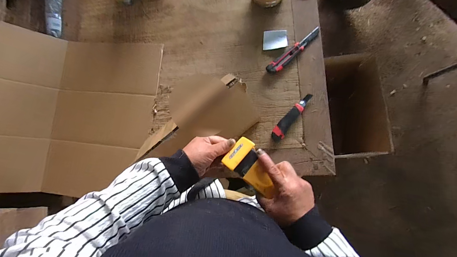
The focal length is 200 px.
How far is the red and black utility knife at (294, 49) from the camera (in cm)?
67.9
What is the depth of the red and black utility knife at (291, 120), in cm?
66.0
